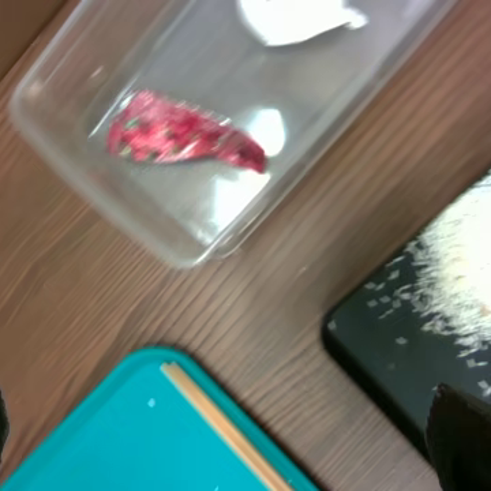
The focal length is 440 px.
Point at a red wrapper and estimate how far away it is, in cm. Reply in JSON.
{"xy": [165, 131], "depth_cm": 37.0}
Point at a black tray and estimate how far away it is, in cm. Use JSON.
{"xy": [398, 374], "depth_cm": 35.7}
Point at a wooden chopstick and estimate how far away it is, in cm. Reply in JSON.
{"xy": [235, 438], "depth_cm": 37.7}
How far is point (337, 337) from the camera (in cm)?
36.7
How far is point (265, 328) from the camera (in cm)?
38.1
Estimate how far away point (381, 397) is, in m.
0.360
